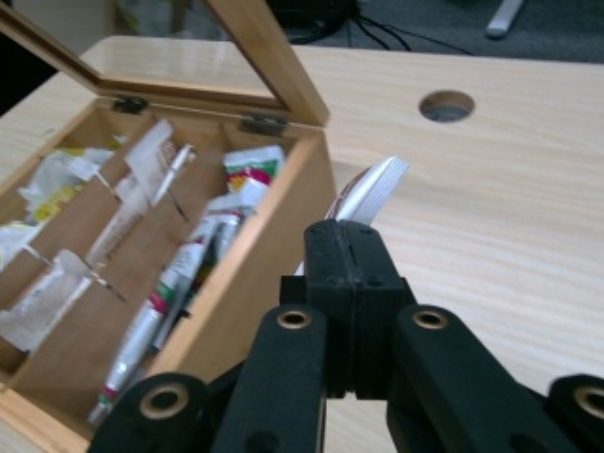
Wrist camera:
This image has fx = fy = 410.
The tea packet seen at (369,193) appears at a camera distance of 0.148 meters.
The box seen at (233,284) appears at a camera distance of 0.219 meters.
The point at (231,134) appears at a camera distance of 0.307 meters.
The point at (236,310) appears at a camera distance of 0.229 meters.
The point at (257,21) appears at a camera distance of 0.187 meters.
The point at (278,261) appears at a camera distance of 0.261 meters.
